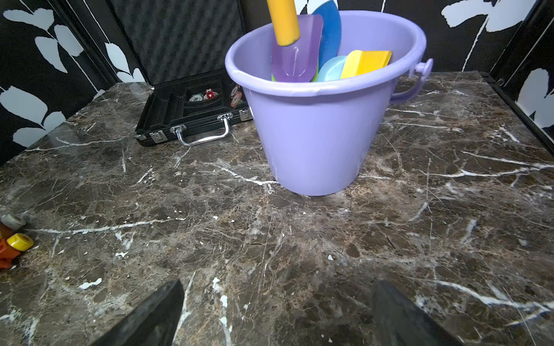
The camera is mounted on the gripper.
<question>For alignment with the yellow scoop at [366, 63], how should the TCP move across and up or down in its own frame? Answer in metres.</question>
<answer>0.120m right, then 0.100m up</answer>
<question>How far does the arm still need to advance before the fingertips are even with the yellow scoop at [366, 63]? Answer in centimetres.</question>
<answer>23.3cm</answer>
